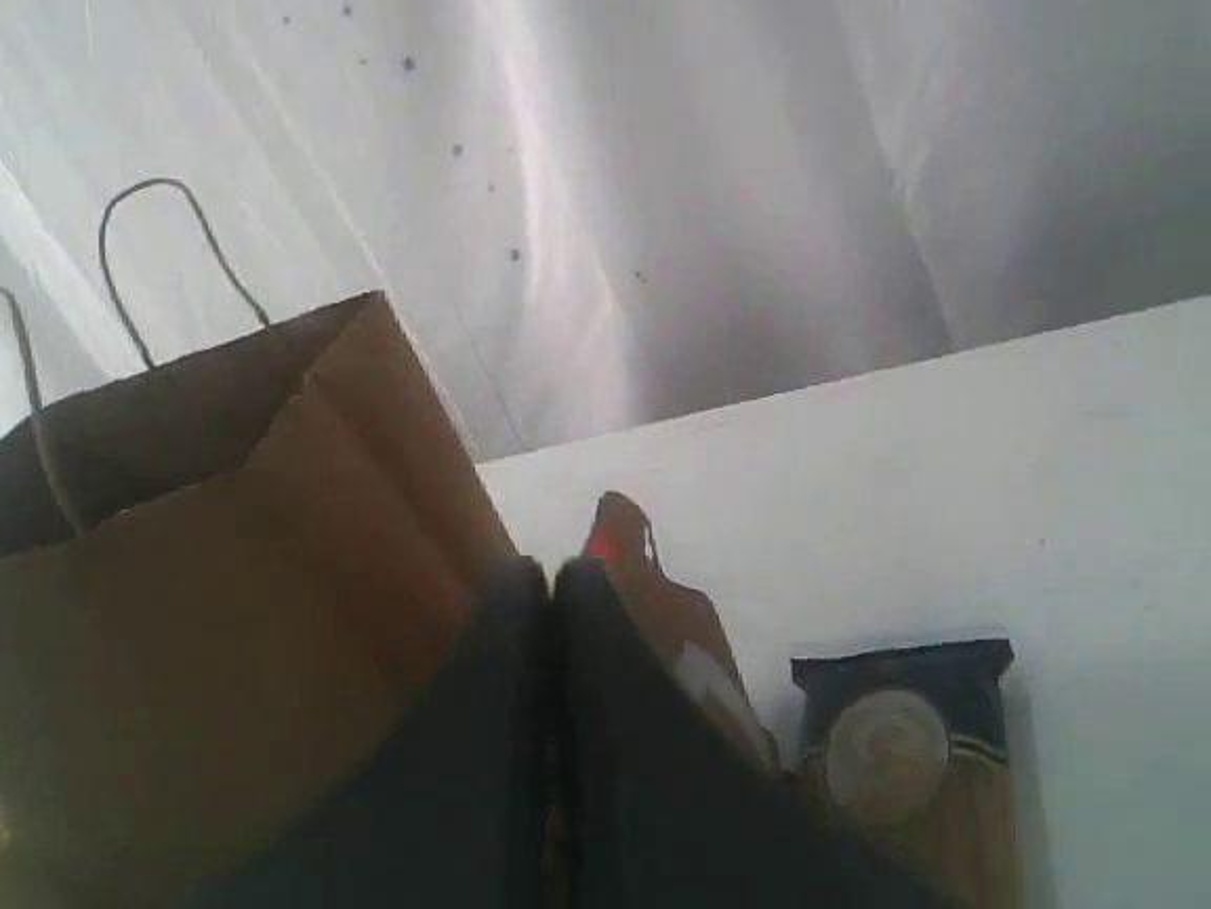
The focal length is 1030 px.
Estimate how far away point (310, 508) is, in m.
0.362
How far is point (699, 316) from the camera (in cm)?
87.7
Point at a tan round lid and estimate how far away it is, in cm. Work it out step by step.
Pixel: (886, 752)
Edge pixels: (825, 757), (947, 757)
Span in pixels = 947 − 825 = 122 px
Actual span ≈ 4.9 cm
Depth = focal length × actual span / span in pixels = 1030 × 4.9 / 122 = 41.4 cm
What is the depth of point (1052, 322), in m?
0.789
